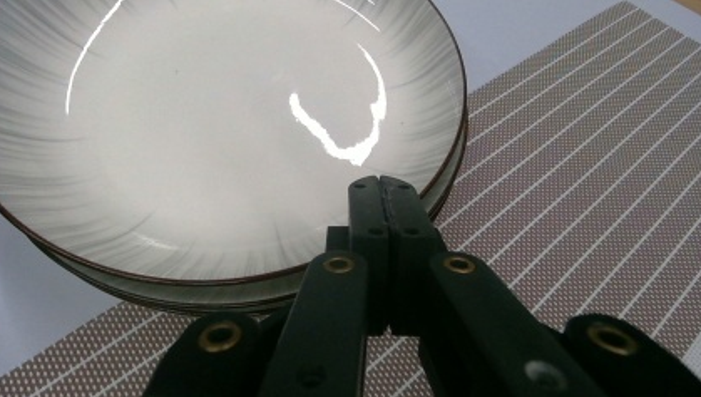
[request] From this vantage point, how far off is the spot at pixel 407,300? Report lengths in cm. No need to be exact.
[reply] About 8 centimetres
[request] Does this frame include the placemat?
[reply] Yes
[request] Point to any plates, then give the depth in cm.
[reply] 221,124, 17 centimetres
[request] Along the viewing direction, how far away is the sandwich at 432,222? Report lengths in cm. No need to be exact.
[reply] I can't spot any sandwich.
